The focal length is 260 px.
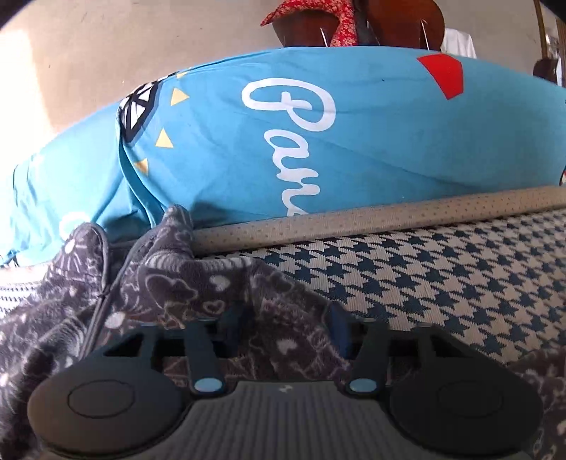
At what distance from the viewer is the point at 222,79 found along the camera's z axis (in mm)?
207

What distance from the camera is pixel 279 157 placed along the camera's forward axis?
0.758 feet

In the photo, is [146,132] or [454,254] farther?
[146,132]

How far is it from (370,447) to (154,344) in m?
0.067

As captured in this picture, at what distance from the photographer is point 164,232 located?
6.64 inches

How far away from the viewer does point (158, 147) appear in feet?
0.742

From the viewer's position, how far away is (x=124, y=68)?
651 mm

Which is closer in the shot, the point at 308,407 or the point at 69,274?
the point at 308,407

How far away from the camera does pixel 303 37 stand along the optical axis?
907 mm

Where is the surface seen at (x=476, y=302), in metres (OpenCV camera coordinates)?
(0.132, 0.041, 0.144)

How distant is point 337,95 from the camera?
0.207 m

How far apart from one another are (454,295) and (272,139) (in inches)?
7.75

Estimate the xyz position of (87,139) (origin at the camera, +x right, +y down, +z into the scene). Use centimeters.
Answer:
(-23.0, -12.1, 22.3)

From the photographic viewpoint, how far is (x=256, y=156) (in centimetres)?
23.1

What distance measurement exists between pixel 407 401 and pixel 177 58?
3.840ft

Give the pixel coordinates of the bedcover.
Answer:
[377,141]

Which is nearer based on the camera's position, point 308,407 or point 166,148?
point 308,407

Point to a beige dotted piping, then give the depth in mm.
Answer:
(353,216), 233 mm

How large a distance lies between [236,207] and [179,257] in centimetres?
11.5
